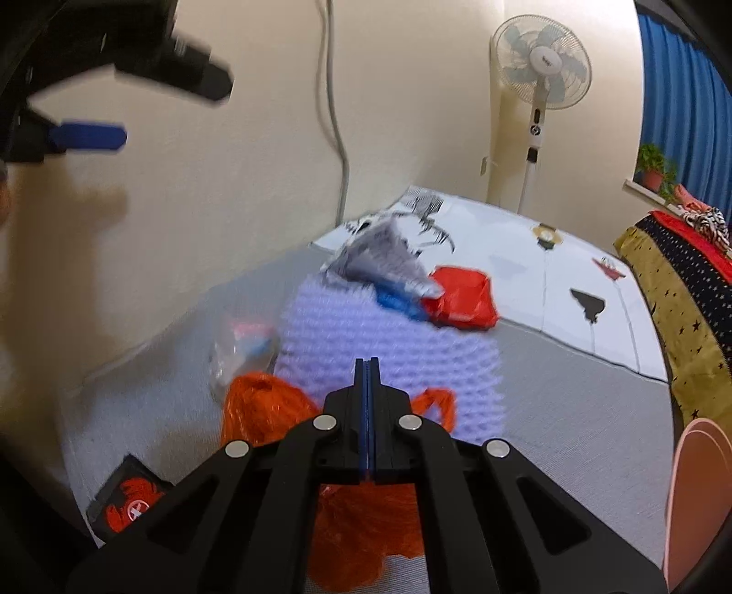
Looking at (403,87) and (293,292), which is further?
(403,87)

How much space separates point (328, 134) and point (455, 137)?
0.544 metres

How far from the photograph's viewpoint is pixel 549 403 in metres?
0.171

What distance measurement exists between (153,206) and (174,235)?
0.113ft

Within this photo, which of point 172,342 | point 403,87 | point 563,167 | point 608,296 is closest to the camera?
point 172,342

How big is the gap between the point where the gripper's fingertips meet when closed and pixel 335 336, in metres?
0.038

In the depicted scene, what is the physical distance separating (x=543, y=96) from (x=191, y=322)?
134.4cm

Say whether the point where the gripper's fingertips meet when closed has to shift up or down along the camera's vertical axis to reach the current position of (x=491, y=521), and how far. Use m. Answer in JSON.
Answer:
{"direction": "down", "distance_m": 0.017}

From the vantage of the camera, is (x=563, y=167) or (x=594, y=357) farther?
(x=563, y=167)

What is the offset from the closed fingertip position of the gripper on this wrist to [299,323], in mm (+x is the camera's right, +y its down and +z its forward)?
(-40, -23, 32)

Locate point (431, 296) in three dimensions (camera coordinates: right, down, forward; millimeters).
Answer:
(53, -3, 223)

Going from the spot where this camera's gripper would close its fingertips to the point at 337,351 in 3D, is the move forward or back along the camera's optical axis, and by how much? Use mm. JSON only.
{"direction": "forward", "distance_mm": 24}

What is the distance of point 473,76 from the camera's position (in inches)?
24.95

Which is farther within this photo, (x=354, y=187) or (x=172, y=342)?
(x=354, y=187)

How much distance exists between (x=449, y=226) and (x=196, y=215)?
35.4 cm

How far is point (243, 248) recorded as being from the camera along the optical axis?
10.72 inches

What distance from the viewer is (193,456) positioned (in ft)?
0.427

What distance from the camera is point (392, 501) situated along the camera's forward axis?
90 mm

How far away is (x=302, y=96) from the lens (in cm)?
24.4

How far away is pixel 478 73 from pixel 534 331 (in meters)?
0.932

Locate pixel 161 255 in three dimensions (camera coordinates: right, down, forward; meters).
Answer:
(-0.176, -0.039, 0.192)

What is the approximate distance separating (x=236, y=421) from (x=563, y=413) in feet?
0.718

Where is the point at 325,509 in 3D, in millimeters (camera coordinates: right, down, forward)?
(-16, 82, 87)

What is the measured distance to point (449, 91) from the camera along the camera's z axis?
53.5 cm

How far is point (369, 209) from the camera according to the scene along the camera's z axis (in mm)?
449

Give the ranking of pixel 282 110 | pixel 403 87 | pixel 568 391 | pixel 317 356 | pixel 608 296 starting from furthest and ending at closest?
1. pixel 403 87
2. pixel 608 296
3. pixel 282 110
4. pixel 568 391
5. pixel 317 356

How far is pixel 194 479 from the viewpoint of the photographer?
1.92 inches
